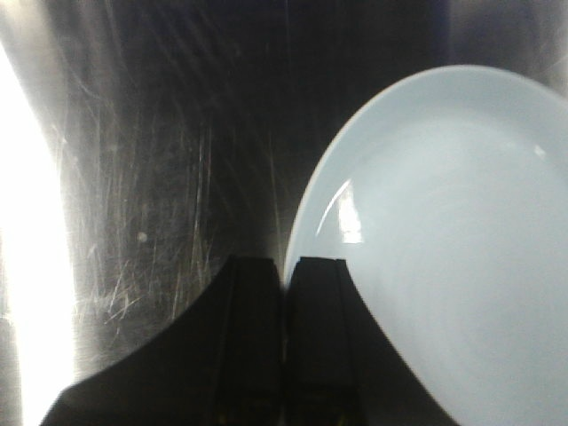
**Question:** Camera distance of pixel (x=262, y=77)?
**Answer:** Approximately 23.2 centimetres.

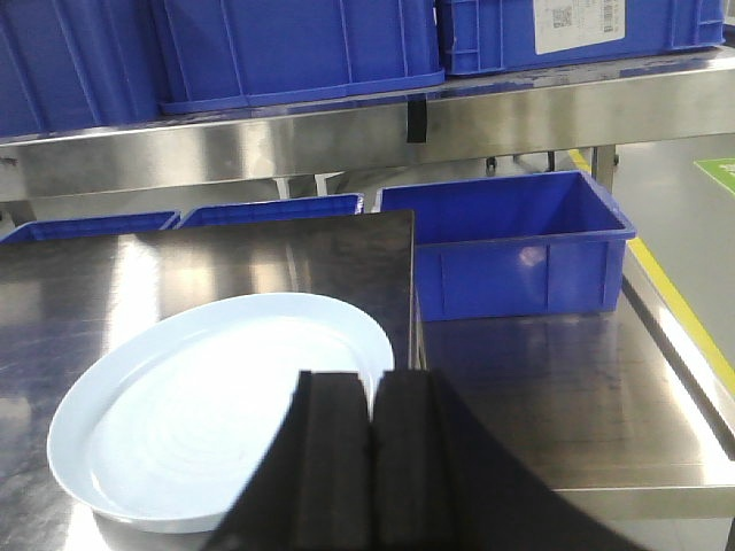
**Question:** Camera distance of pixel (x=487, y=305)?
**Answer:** Approximately 112.2 centimetres.

